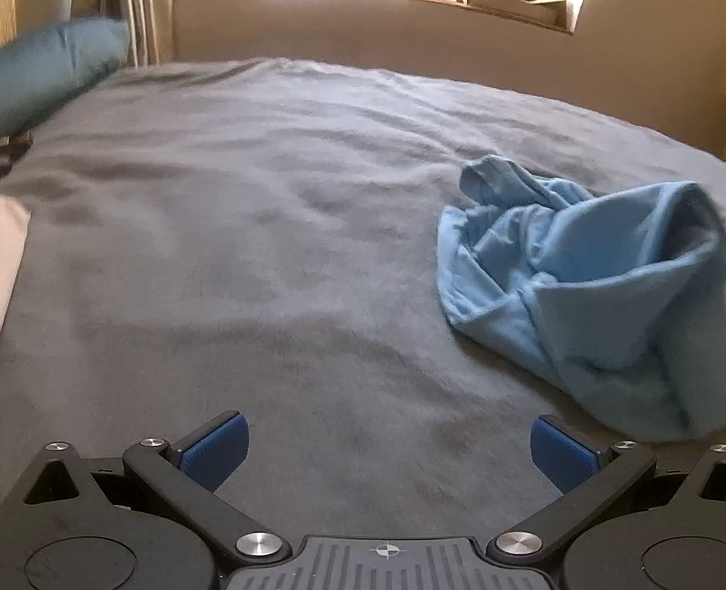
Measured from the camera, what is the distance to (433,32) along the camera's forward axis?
1.26 meters

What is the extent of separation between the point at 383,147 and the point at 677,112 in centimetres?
149.1

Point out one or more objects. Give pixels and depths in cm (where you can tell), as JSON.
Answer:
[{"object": "crumpled light-blue garment", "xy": [593, 292], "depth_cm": 19.9}, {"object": "teal pillow", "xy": [18, 81]}, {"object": "grey bed cover", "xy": [271, 257], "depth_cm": 30.4}]

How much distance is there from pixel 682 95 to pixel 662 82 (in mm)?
106

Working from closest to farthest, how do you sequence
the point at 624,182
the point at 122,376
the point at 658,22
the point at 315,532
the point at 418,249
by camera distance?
the point at 315,532, the point at 122,376, the point at 418,249, the point at 624,182, the point at 658,22

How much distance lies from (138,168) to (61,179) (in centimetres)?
9.6

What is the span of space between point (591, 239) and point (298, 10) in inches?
55.44

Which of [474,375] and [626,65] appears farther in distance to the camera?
[626,65]

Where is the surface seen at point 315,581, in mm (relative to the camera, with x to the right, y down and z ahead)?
(-8, 42, 55)

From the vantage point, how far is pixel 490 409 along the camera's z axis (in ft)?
0.72

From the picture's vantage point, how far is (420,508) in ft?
0.58

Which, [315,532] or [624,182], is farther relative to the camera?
[624,182]

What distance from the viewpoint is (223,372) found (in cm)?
22.7

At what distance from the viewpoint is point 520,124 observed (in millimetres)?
599

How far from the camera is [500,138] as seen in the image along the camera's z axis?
53.3cm

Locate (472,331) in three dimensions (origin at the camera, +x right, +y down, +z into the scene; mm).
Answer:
(64, 21, 251)

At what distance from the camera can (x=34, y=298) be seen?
258 millimetres

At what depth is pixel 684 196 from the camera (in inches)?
7.77
